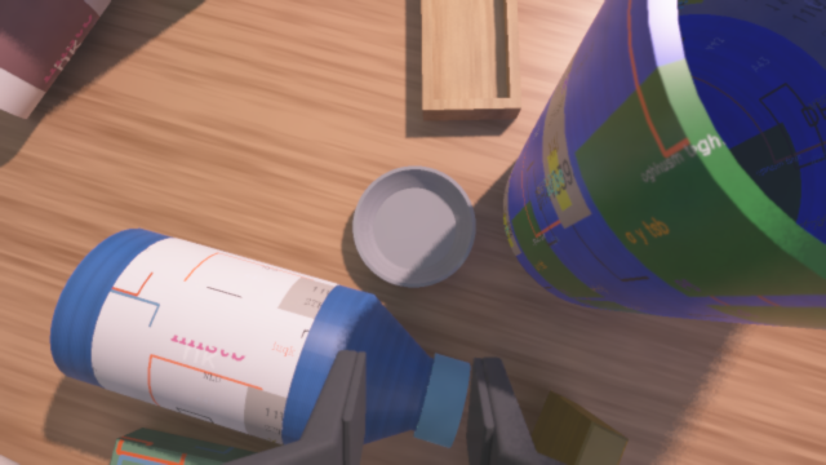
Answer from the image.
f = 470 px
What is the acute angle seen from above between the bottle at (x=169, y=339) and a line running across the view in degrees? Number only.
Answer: 16
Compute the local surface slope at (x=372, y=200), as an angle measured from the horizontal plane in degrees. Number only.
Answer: 49
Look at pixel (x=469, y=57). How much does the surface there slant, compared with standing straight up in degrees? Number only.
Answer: 90
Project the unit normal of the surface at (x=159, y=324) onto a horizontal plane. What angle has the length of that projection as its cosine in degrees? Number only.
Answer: 85
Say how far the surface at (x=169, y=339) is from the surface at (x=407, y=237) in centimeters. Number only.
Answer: 10.0
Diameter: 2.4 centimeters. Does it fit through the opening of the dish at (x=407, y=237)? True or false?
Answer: True
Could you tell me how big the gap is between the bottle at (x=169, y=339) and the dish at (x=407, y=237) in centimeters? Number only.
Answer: 1.2
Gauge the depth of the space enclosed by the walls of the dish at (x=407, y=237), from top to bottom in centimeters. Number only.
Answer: 0.8
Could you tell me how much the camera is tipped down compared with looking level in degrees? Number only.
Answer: 81
